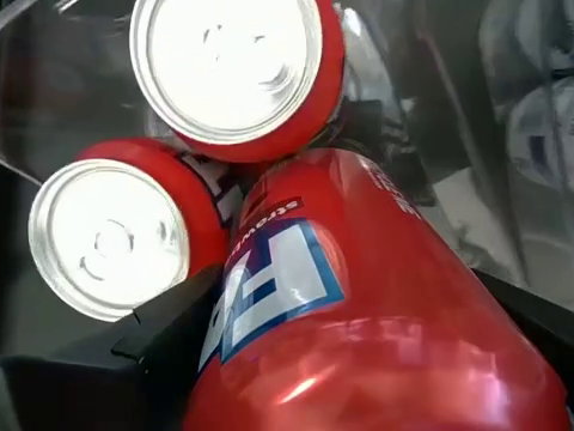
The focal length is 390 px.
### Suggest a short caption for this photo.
Red drink cans up close

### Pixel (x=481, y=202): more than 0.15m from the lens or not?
Yes.

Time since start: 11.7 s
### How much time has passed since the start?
11.7 s

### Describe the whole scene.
Three red cans sit close together, two with their shiny silver ends facing the camera and one with its side in view at the front. Dark gripper parts appear near the bottom edge and on either side of the front can. Behind them is a grey, see-through or reflective surface with blurry shapes.

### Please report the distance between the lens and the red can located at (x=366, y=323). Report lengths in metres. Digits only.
0.056

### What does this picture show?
It shows a close-up of three red drink cans, one of them lying close to the camera with large white letters edged in blue on its side.

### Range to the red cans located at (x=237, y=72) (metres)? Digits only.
0.104

